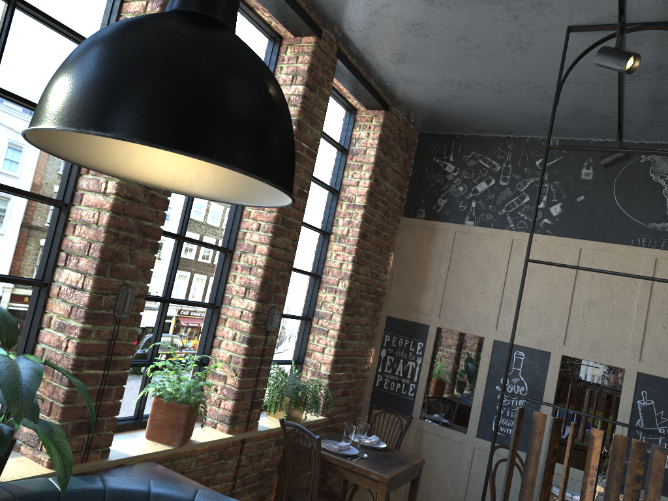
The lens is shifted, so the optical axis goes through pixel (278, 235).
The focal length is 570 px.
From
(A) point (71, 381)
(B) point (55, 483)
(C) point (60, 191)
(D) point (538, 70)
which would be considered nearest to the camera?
(B) point (55, 483)

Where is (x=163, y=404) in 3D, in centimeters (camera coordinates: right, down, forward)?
(-57, 84, 285)

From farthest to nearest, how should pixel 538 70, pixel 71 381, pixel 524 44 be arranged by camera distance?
pixel 538 70, pixel 524 44, pixel 71 381

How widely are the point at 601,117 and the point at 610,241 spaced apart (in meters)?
0.93

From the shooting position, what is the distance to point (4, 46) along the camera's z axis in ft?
6.92

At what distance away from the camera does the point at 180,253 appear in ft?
10.1

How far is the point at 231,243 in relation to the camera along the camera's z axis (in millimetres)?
3467

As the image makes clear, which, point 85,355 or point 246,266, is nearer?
point 85,355

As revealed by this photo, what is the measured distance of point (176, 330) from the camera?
3.19 meters

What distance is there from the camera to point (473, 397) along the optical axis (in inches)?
178

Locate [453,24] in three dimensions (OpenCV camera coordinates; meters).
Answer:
(0.97, -1.18, 3.21)

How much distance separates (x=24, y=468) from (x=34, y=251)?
84cm

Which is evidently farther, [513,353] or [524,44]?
[513,353]

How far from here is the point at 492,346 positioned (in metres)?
4.52

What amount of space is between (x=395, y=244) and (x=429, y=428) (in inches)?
61.3

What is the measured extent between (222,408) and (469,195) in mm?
2810

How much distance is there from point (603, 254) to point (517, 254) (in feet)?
1.94

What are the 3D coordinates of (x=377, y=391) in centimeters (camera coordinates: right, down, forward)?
(84, 133, 492)

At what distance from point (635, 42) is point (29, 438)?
3441 millimetres

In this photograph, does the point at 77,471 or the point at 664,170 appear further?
the point at 664,170

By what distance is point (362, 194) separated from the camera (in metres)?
4.45

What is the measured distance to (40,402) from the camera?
2.31 meters

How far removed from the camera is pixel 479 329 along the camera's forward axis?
459cm
